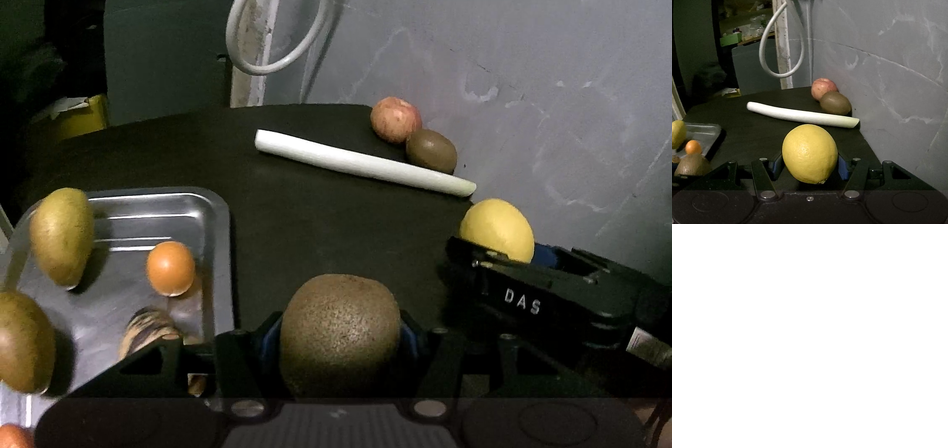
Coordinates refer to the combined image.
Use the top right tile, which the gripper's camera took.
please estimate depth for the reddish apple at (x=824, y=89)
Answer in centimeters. 32.5 centimeters
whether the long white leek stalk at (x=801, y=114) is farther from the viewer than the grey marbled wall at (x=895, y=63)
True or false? True
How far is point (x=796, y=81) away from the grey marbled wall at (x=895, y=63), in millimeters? 582 millimeters
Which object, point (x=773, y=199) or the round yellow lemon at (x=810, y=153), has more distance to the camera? The round yellow lemon at (x=810, y=153)
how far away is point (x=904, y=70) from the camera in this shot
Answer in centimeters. 13.4 centimeters
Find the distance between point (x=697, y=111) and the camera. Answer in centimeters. 35.8 centimeters
